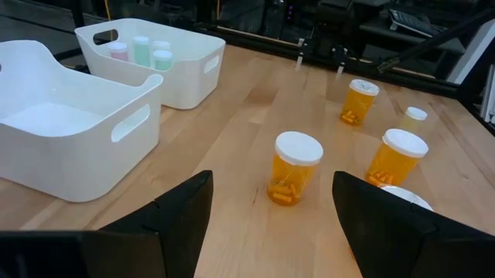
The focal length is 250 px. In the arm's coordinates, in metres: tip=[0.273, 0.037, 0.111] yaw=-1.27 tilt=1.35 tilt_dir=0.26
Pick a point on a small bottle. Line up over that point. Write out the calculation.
Small bottle: pixel (141, 41)
Going straight down, the gripper lands: below the picture
Gap right in the picture ≈ -0.182 m
Gap up in the picture ≈ 0.349 m
Picture right, in the arm's axes = (cos(yaw), sin(yaw)) = (cos(-1.27), sin(-1.27)) = (0.296, -0.955)
Picture up, in the arm's axes = (-sin(yaw), cos(yaw)) = (0.955, 0.296)
Move = gap right × picture right + gap up × picture up = -0.182 × (0.296, -0.955) + 0.349 × (0.955, 0.296) = (0.279, 0.277) m
Target = tip + move = (0.273, 0.037) + (0.279, 0.277) = (0.552, 0.314) m
Length of the move = √(0.279² + 0.277²) = 0.393 m
Lined up already (within 0.02 m)? 0.393 ≥ 0.02, so no
